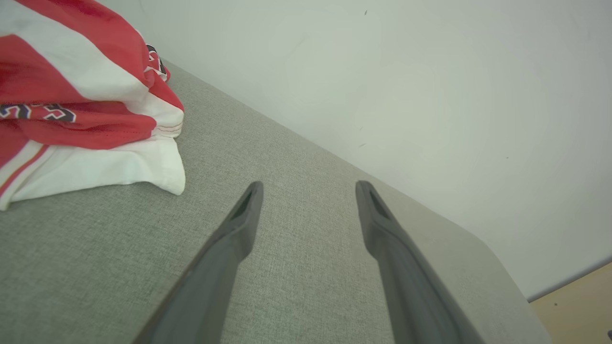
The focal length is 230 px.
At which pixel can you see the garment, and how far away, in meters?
[81,105], 0.171 meters

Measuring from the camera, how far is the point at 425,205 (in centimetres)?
75.4

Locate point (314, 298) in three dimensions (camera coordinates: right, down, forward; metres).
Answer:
(0.008, 0.106, 0.209)

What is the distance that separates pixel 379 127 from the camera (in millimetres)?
610

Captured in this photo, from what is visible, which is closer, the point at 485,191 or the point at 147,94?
the point at 147,94

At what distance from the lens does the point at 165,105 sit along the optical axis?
23.3 centimetres

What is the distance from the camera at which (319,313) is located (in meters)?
0.202

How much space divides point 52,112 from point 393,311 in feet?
0.797

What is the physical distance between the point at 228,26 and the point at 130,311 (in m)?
0.545

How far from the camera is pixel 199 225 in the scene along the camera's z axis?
0.647 ft

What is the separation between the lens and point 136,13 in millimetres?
470

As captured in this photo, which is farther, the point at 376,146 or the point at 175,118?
the point at 376,146

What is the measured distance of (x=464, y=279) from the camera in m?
0.389

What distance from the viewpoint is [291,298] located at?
0.649 ft

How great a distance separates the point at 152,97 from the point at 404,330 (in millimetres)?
274

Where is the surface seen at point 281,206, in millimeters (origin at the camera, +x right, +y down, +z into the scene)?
(-28, 28, 264)

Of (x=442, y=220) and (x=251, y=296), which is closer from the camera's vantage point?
(x=251, y=296)

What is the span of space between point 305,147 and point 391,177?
38.0cm
